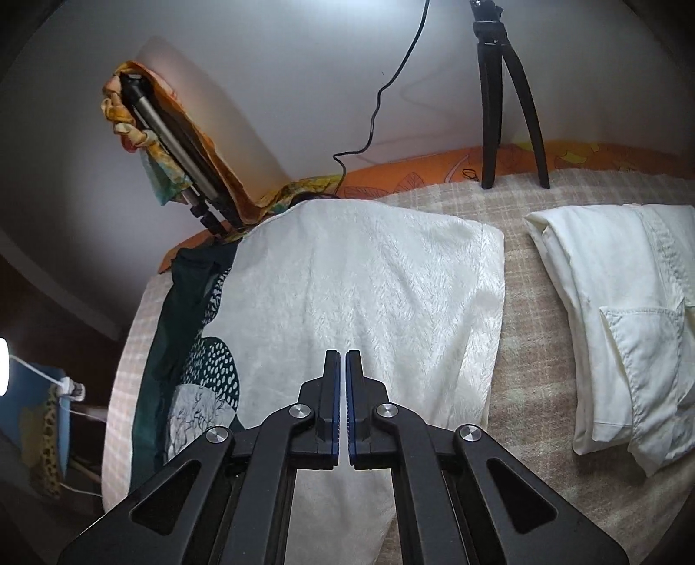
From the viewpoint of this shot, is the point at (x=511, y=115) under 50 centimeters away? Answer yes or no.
yes
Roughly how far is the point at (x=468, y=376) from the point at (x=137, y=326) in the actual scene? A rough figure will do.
53 centimeters
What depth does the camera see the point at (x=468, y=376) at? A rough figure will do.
15 centimeters
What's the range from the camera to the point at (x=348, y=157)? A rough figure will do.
34 centimeters
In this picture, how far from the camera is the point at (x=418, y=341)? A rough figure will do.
18 centimeters
